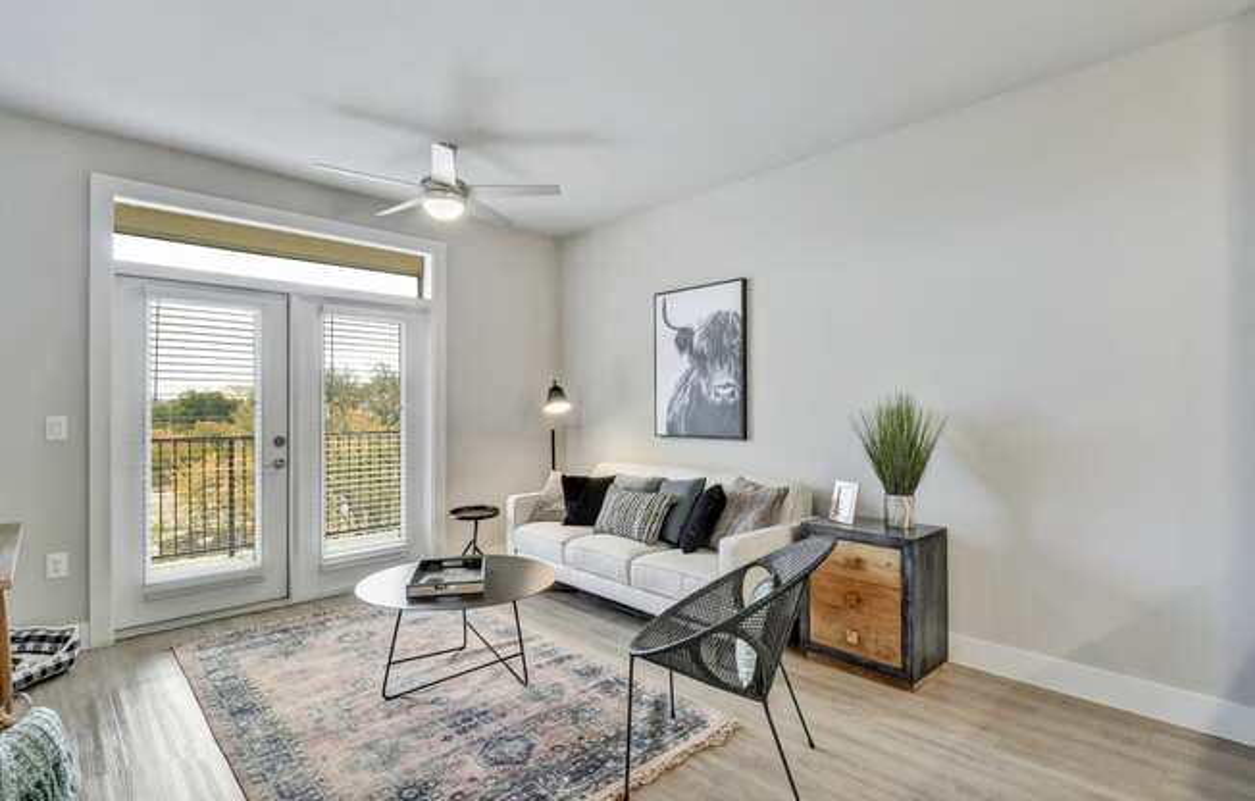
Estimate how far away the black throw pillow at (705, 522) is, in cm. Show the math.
Opposite edges: (718, 484), (688, 553)
Physical size ≈ 41.8 cm
Size in the image = √((718 - 688)² + (553 - 484)²) = 75 px
Focal length ≈ 630 px
Distance = focal length · physical size / size in the image = 630 · 41.8 / 75 = 351.1 cm
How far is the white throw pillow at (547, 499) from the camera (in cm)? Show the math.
Opposite edges: (551, 470), (551, 521)
Physical size ≈ 35.0 cm
Size in the image = 521 - 470 = 51 px
Distance = focal length · physical size / size in the image = 630 · 35.0 / 51 = 432.4 cm
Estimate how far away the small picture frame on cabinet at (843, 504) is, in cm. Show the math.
Opposite edges: (846, 480), (840, 523)
Physical size ≈ 22.0 cm
Size in the image = √((846 - 840)² + (523 - 480)²) = 43 px
Distance = focal length · physical size / size in the image = 630 · 22.0 / 43 = 322.3 cm
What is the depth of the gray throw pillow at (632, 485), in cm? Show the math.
Opposite edges: (610, 485), (661, 483)
Physical size ≈ 33.2 cm
Size in the image = √((661 - 610)² + (485 - 483)²) = 51 px
Distance = focal length · physical size / size in the image = 630 · 33.2 / 51 = 410.1 cm
